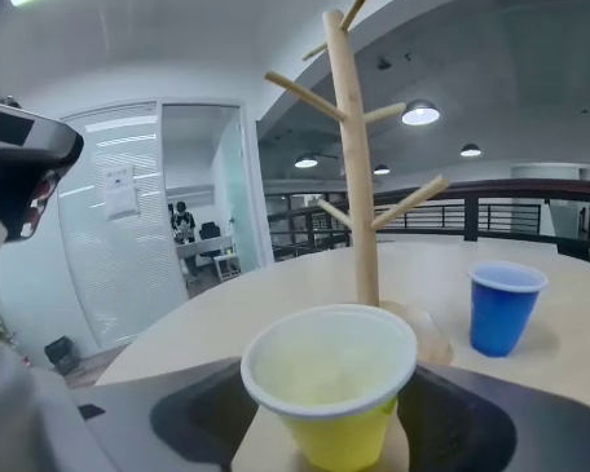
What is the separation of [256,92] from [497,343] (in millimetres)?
2920

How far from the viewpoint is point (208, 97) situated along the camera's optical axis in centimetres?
198.8

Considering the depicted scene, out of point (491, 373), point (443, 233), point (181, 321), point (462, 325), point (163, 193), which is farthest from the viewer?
point (163, 193)

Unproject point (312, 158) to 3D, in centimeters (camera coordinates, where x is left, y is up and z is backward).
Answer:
(-35.6, 175.1, -430.7)

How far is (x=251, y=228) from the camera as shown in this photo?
2.380 m

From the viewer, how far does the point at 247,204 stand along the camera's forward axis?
233.7 cm

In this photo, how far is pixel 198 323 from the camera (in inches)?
11.67

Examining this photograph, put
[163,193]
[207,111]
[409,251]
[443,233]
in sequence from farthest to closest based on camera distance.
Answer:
[207,111] > [163,193] > [443,233] > [409,251]

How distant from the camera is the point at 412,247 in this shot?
59.7 centimetres

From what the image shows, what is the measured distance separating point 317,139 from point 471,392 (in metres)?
5.619

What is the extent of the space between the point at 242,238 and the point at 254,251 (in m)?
0.405

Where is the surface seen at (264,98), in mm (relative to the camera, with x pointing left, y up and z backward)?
(390, 1576, -2082)

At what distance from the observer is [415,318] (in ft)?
0.598

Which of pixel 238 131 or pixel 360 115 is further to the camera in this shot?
pixel 238 131

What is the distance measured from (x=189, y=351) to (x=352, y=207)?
0.263 metres

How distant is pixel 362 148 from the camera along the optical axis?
0.143 metres

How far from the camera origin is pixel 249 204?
232.3cm

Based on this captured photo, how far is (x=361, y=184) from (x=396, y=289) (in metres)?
0.241

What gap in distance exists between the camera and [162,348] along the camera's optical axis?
0.232 metres

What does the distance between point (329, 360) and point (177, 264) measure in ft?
7.468

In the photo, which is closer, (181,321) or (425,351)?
(425,351)

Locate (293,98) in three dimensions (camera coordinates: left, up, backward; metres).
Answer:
(0.062, 1.412, -1.854)

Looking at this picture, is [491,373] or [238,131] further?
[238,131]
